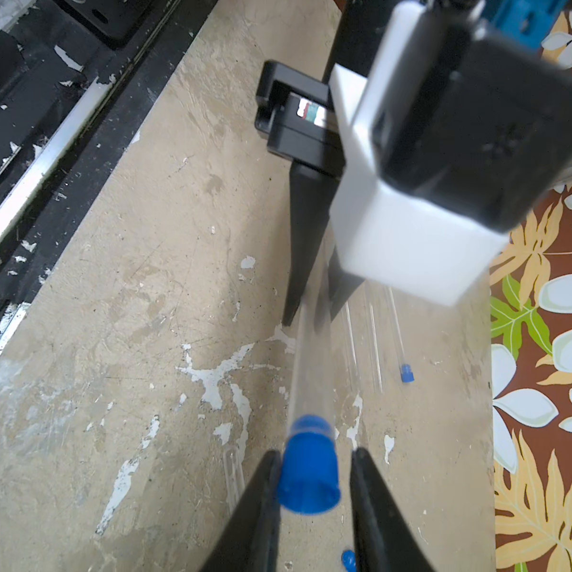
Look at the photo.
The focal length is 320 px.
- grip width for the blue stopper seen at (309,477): 1.4 cm
